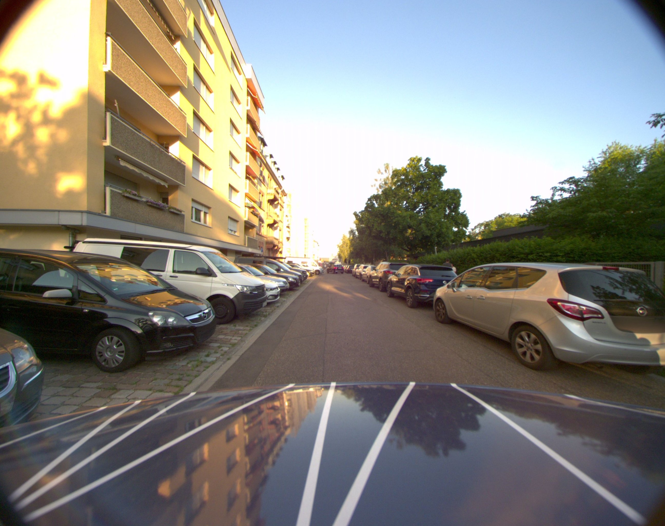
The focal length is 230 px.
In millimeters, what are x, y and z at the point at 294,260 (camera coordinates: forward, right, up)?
(34868, -5899, 794)

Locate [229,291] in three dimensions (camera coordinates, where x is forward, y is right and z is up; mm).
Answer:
(5782, -2591, -638)

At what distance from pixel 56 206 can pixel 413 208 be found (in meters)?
26.3

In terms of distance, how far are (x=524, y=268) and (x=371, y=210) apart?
60.7 feet

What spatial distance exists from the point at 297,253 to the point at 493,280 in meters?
46.1

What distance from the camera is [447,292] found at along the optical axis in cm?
593

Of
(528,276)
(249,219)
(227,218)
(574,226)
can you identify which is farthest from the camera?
(249,219)

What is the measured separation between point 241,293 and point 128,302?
7.93 feet

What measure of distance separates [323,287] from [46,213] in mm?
13071

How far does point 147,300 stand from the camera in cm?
404

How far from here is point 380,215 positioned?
24.6 metres

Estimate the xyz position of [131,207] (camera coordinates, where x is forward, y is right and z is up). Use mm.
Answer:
(9611, -8325, 2365)

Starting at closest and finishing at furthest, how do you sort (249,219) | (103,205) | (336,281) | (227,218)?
1. (103,205)
2. (227,218)
3. (336,281)
4. (249,219)

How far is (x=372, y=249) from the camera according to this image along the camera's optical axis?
1526 inches

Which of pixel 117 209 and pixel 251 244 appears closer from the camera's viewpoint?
pixel 117 209

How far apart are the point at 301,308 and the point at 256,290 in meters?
2.85

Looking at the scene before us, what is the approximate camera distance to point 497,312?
403 centimetres

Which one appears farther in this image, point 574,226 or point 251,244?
point 251,244

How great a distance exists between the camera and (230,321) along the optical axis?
5893mm

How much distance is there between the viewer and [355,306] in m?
8.97

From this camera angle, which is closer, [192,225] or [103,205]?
[103,205]

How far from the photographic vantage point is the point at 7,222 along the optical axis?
742 centimetres

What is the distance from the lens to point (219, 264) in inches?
262
